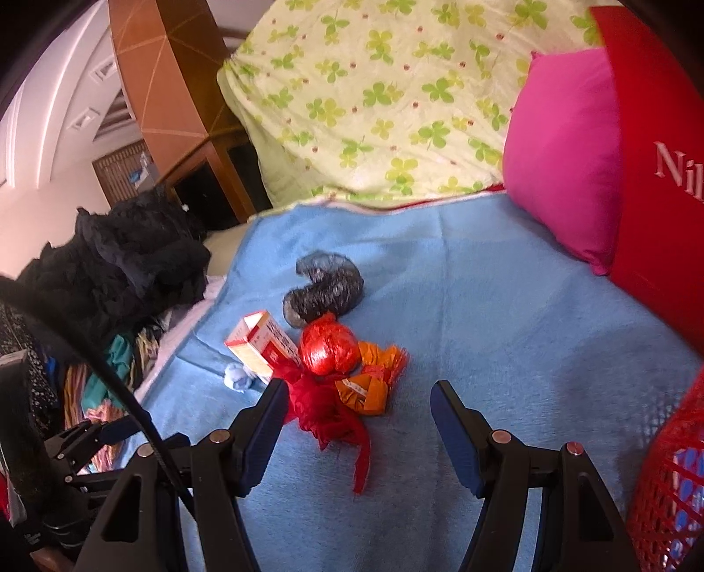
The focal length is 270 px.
In camera coordinates, the spot at x=345, y=218 has a depth of 617 millimeters.
The camera's distance to the spot at x=280, y=149 is greater than its distance to the spot at x=487, y=467 by 798 millimeters.
Going straight from the spot at x=345, y=218 to the spot at x=280, y=149 covers 529 millimeters.
Of the spot at x=322, y=468 and the spot at x=210, y=196, the one with the larger depth is the spot at x=210, y=196.
The vector from the spot at x=405, y=410 to the spot at x=322, y=468 has a length of 89 millimeters.
